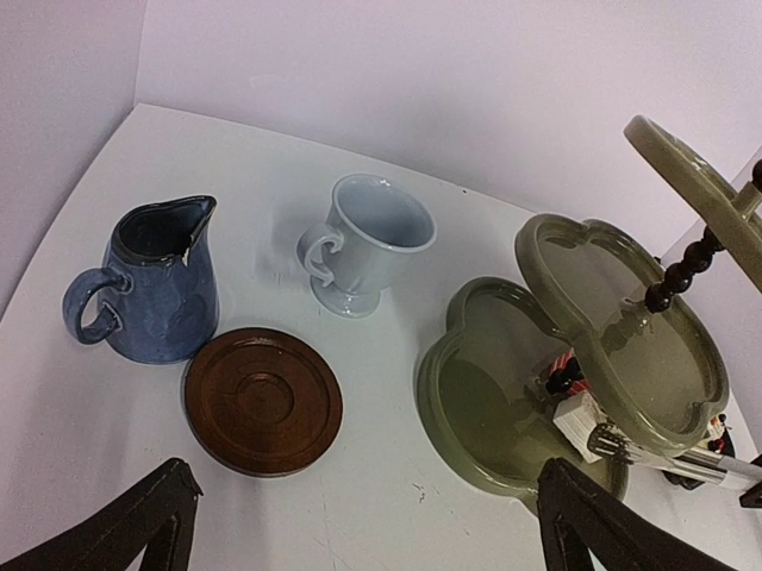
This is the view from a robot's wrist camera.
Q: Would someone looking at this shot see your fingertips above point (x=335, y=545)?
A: yes
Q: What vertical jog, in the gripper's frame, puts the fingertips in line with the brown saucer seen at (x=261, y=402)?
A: down: 9.9cm
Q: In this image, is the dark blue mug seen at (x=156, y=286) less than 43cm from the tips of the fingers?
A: yes
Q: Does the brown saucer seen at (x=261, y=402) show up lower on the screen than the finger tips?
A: no
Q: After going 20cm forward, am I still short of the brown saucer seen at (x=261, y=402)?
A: no
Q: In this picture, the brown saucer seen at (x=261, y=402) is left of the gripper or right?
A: left
